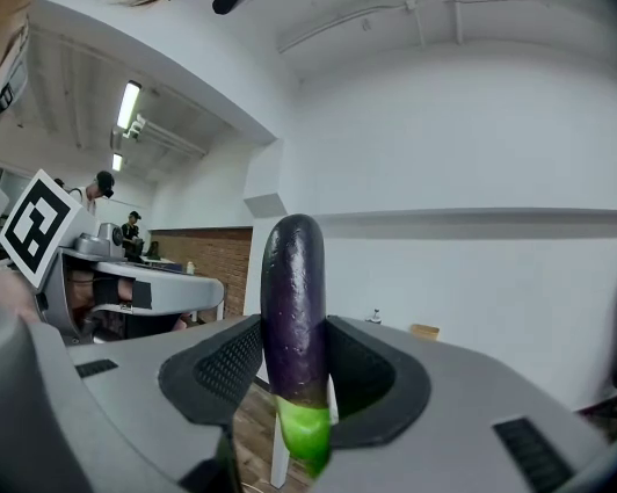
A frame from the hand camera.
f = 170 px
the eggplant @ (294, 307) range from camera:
98 millimetres.
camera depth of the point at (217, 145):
2722 millimetres.
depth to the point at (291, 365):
95 millimetres.
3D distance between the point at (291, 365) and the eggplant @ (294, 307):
37 millimetres.
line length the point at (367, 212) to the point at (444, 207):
500 millimetres.
